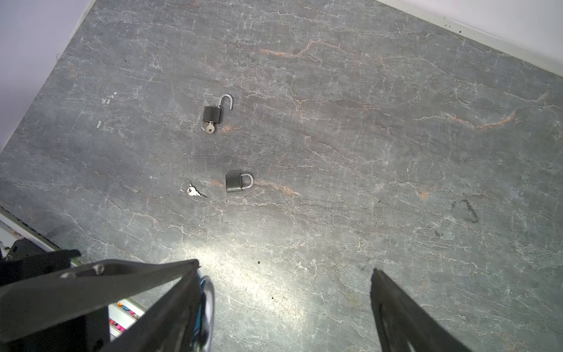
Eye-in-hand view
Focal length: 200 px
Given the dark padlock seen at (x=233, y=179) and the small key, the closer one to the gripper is the dark padlock.
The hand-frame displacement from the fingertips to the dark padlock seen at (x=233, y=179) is 9.1 cm left, 9.1 cm down and 25.7 cm forward.
